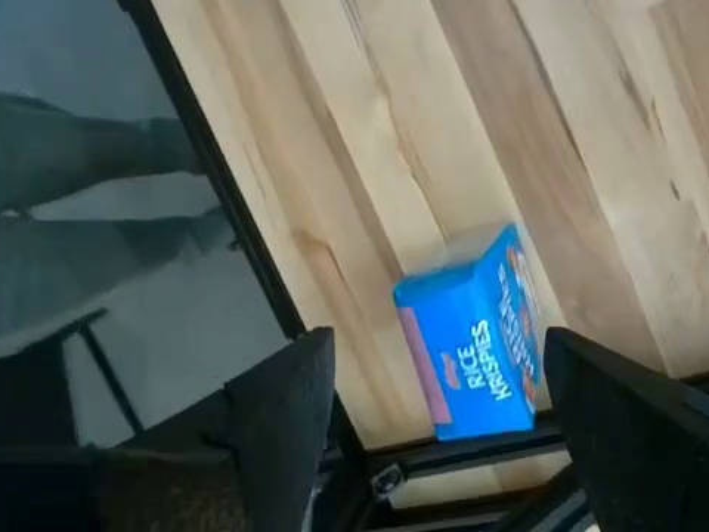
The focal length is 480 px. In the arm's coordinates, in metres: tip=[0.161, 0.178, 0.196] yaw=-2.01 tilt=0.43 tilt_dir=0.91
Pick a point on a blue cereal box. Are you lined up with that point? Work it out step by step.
Blue cereal box: pixel (467, 309)
Going straight down, the gripper lands at: (550, 215)
Gap right in the picture ~ -0.013 m
Gap up in the picture ~ -0.018 m
Picture right, in the arm's axes = (cos(yaw), sin(yaw)) = (cos(-2.01), sin(-2.01)) = (-0.425, -0.905)
Picture up, in the arm's axes = (-sin(yaw), cos(yaw)) = (0.905, -0.425)
Move = gap right * picture right + gap up * picture up = -0.013 * (-0.425, -0.905) + (-0.018) * (0.905, -0.425) = (-0.011, 0.019) m
Target = tip + move = (0.161, 0.178) + (-0.011, 0.019) = (0.150, 0.197) m
Length of the move = sqrt((-0.011)**2 + 0.019**2) = 0.022 m
Lined up (within 0.02 m)? 0.022 >= 0.02, so no
